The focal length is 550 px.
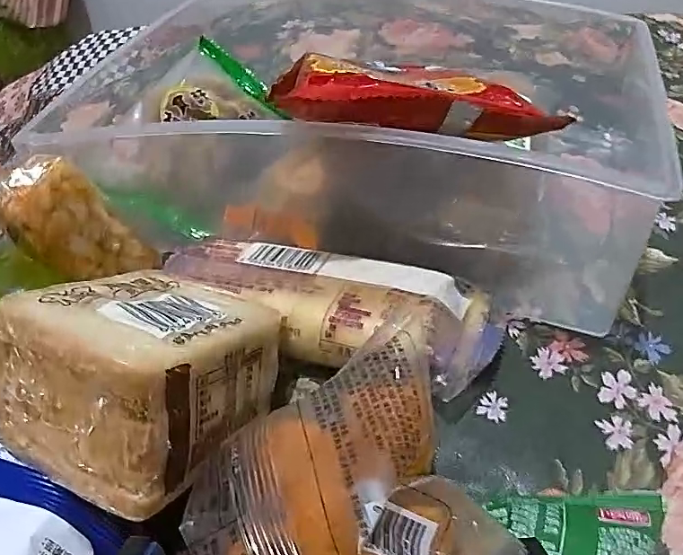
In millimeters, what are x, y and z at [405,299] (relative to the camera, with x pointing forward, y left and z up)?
(169, -19, -6)

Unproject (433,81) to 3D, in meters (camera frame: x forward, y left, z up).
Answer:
(0.196, -0.033, 0.074)

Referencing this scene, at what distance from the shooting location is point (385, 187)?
17.2 centimetres

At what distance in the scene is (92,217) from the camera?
19.8 cm

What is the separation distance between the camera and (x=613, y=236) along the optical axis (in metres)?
0.15

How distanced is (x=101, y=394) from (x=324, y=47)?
26.2 cm

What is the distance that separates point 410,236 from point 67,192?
12.4 cm

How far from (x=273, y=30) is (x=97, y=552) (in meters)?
0.29

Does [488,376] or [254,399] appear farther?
[488,376]

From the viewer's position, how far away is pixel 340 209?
0.19 metres

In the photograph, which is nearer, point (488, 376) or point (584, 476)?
point (584, 476)

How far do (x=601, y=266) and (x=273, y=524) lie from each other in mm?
125

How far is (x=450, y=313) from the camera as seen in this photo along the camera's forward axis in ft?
0.55

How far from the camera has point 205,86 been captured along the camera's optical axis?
0.27 m

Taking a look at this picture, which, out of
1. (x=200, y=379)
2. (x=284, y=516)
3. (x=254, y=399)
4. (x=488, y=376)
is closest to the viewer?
(x=284, y=516)

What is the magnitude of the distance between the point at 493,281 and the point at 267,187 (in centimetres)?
8.3

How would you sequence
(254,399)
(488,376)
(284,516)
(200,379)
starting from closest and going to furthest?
(284,516) < (200,379) < (254,399) < (488,376)

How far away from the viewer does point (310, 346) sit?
0.17 metres

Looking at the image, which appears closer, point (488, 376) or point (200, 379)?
point (200, 379)

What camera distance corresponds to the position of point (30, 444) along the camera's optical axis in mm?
114

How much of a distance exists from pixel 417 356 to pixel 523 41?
0.20m

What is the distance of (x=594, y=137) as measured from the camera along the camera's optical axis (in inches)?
10.90

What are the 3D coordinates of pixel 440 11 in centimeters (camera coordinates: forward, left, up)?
(26.5, -5.0, 14.2)
